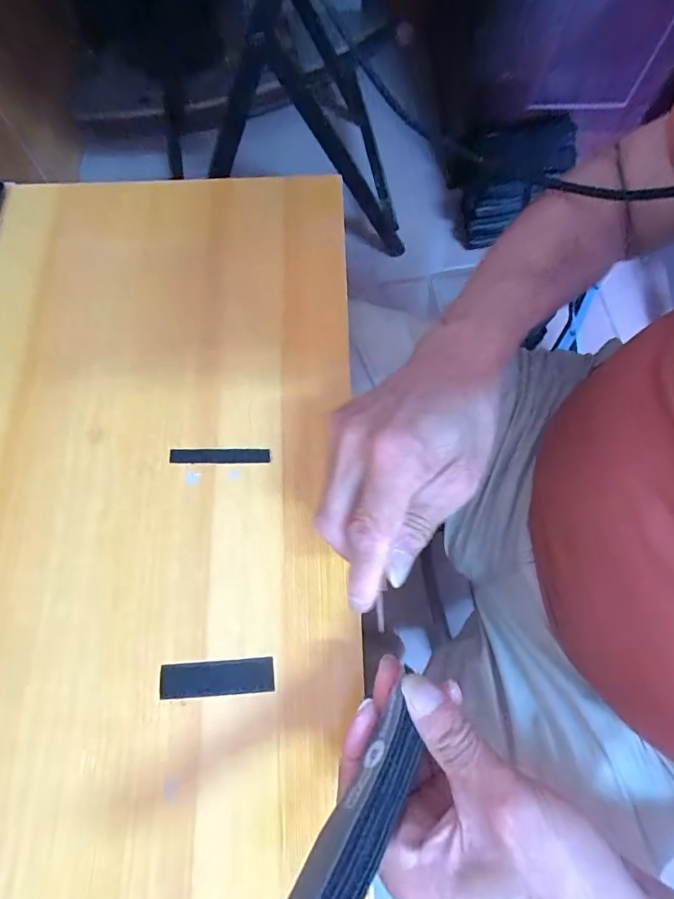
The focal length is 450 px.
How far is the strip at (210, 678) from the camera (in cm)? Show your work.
Edge pixels: (159, 683), (274, 675)
Actual span ≈ 7.1 cm
Span in the image = √((274 - 159)² + (683 - 675)²) = 115 px
Depth = focal length · actual span / span in the image = 450 · 7.1 / 115 = 27.8 cm
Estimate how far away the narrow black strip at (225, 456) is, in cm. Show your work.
Edge pixels: (169, 456), (270, 456)
Actual span ≈ 7.3 cm
Span in the image = 270 - 169 = 101 px
Depth = focal length · actual span / span in the image = 450 · 7.3 / 101 = 32.5 cm
